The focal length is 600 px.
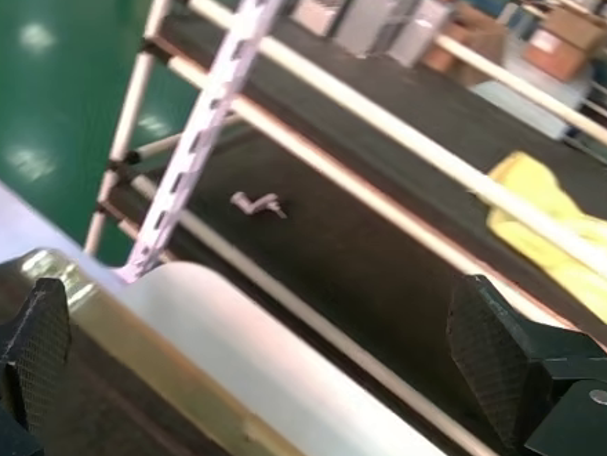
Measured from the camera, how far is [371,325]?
124.7 cm

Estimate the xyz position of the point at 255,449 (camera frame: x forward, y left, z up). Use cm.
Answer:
(42.6, 3.5, -16.1)

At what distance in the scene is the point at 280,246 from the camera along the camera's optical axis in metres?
1.293

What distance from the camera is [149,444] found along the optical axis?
0.390 meters

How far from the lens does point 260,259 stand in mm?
1233

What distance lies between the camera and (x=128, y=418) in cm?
39.6

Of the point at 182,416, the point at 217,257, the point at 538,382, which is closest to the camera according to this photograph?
the point at 538,382

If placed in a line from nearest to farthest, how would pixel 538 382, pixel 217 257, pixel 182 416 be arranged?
pixel 538 382 → pixel 182 416 → pixel 217 257

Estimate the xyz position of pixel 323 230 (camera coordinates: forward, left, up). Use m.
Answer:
(1.417, -0.041, -0.007)

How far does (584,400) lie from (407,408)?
1072 millimetres

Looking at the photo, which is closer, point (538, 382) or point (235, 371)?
point (538, 382)

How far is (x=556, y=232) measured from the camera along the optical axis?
0.876 meters

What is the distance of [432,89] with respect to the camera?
54.94 inches

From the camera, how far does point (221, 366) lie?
521mm

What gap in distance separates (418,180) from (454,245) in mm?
128

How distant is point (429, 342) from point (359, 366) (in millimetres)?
219

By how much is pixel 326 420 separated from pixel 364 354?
626mm

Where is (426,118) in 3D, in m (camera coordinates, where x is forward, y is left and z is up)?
(1.238, -0.236, 0.213)

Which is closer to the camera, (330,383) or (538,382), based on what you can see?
(538,382)

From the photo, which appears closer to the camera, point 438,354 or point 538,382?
point 538,382

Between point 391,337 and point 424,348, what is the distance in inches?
3.21

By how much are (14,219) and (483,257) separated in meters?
0.660

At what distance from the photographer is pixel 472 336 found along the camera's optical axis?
15.2 cm
